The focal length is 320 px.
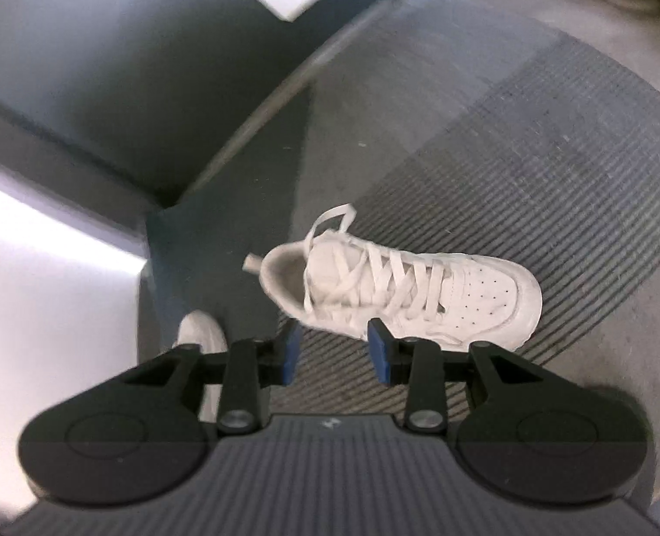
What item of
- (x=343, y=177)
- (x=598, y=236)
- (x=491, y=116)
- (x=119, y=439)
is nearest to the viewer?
(x=119, y=439)

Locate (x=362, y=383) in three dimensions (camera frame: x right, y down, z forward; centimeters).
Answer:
(3.9, 13.7, 36.5)

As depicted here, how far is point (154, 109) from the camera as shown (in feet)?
1.994

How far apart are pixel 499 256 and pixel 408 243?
4.49 inches

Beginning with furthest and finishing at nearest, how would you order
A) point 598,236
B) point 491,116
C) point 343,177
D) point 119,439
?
point 343,177
point 491,116
point 598,236
point 119,439

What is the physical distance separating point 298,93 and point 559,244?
618mm

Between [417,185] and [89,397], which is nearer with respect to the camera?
[89,397]

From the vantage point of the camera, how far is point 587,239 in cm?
24.7

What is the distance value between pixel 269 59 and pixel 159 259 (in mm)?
548

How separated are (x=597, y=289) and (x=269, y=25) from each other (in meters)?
0.767

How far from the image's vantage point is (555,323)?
0.828ft

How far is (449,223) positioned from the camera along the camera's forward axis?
0.354m

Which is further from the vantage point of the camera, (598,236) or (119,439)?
(598,236)

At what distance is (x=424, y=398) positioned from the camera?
6.7 cm

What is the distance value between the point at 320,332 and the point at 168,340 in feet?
1.395

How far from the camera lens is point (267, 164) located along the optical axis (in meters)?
0.628

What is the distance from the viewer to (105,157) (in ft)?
2.074

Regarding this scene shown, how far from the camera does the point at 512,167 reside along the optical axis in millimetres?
317

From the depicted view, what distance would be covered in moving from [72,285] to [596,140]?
0.987 meters

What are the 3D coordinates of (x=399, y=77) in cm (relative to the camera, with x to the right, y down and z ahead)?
(11.7, -32.5, 47.3)

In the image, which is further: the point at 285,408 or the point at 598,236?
the point at 285,408

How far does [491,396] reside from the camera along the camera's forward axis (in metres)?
0.062

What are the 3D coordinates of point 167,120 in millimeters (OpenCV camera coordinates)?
(-391, -354, 644)
